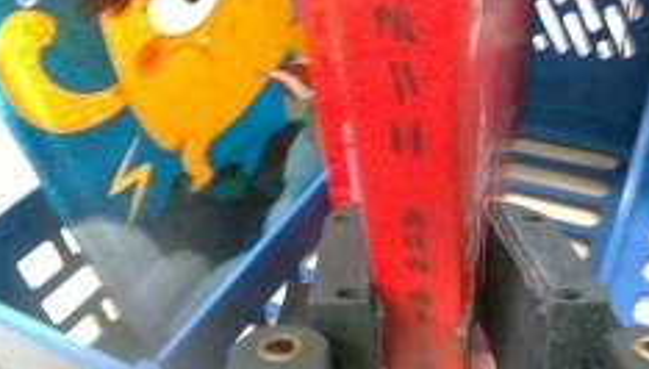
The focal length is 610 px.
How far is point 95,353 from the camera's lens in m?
0.121

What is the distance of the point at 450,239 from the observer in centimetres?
6.9

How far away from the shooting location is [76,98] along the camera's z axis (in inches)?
7.29

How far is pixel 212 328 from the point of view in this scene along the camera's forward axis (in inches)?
5.63

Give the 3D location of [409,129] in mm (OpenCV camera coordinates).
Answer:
(9, -6, 63)

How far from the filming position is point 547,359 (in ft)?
0.239

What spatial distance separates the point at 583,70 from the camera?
0.302 meters

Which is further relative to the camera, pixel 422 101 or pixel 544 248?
pixel 544 248

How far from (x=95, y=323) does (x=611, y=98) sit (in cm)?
26.2

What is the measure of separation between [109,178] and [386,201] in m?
0.148

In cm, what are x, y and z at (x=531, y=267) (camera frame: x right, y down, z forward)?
(2.9, 1.2, 8.1)

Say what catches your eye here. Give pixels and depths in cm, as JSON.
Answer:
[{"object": "glossy red book", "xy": [422, 162], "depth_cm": 6.5}]

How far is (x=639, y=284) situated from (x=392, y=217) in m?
0.211

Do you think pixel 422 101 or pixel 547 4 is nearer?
pixel 422 101

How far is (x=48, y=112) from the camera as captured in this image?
179 mm

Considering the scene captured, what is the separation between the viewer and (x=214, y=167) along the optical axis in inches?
8.99

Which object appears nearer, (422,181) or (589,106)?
(422,181)

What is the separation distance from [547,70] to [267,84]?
6.20 inches
